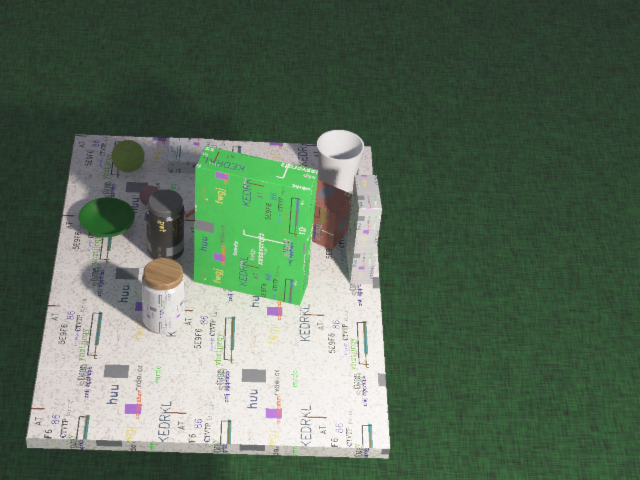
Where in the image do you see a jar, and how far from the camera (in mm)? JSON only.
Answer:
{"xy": [163, 295], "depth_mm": 2486}

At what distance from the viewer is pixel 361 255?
262.5 cm

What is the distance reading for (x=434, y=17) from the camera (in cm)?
477.2

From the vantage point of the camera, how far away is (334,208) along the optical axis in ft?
8.80

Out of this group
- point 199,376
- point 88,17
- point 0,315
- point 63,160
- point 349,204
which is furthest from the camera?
point 88,17

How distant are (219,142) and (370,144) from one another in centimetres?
139.5

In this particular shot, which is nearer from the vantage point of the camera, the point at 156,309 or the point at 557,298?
the point at 156,309

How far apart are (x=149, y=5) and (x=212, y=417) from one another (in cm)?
253.8

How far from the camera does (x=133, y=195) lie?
280.9 cm

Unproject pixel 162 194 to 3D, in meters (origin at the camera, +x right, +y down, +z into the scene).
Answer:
(-0.283, -0.082, 2.628)

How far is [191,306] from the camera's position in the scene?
261.0cm

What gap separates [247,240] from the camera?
2549 mm

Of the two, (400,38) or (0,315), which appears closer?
(0,315)

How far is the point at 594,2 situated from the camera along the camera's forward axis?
4898mm

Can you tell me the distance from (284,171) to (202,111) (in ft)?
6.29

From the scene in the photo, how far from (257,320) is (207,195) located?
25.3 cm

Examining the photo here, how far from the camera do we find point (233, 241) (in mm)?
2559

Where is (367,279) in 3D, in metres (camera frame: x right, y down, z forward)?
(0.087, 0.072, 2.669)
